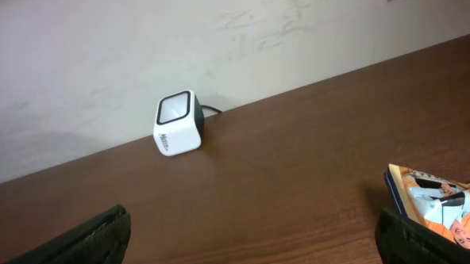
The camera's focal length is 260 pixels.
> If the end effector travels 10 cm straight along where it's pointed, does it stop short of the snack bag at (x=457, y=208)?
(A) Yes (B) No
(B)
> How far apart sideways are the gripper tips and the snack bag, and in what direction?
(A) left 15.9 cm (B) right 15.9 cm
(B)
